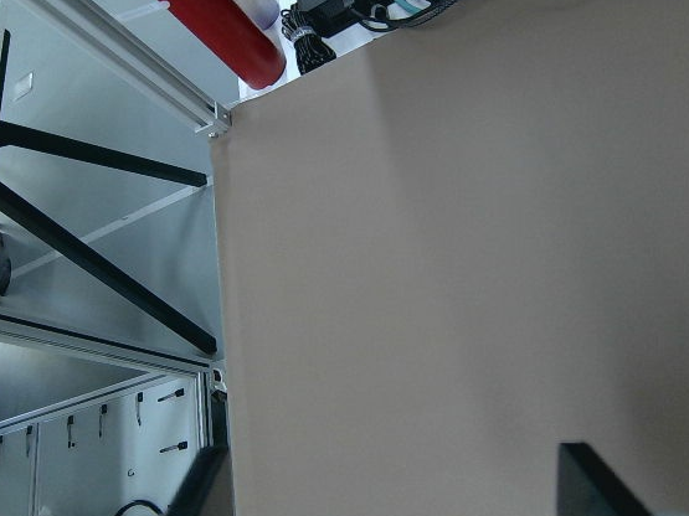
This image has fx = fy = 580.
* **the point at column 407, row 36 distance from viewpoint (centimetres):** 59.2
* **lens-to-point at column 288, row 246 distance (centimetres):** 59.2
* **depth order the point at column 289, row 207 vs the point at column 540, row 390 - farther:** point at column 289, row 207
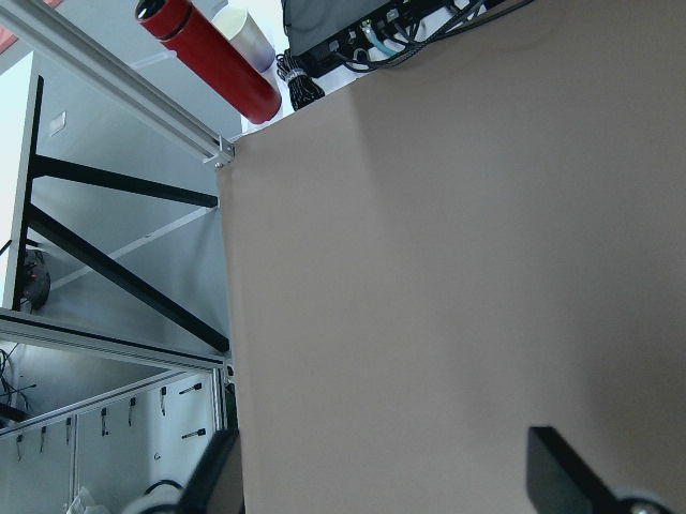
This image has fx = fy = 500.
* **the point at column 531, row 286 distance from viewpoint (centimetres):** 44.9
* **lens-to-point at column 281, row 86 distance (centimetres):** 76.8
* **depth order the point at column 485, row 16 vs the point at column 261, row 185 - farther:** point at column 261, row 185
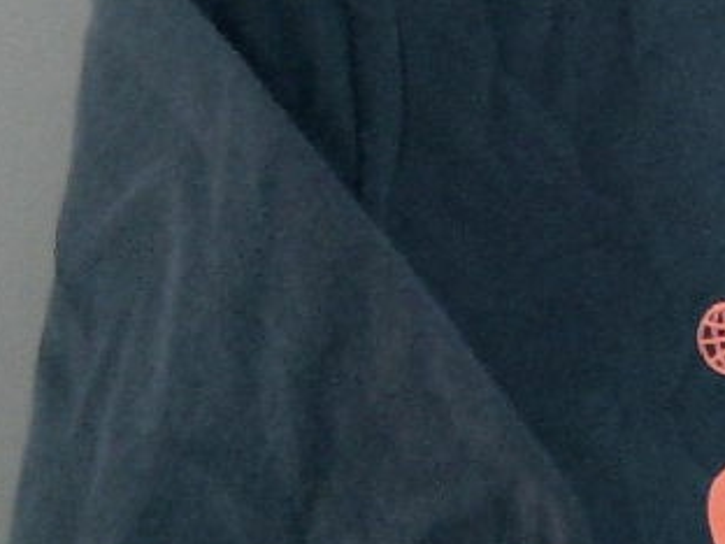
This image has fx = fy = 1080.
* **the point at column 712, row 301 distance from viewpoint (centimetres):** 27.3
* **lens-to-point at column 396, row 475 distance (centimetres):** 19.4
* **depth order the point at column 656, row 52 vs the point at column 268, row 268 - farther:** point at column 656, row 52
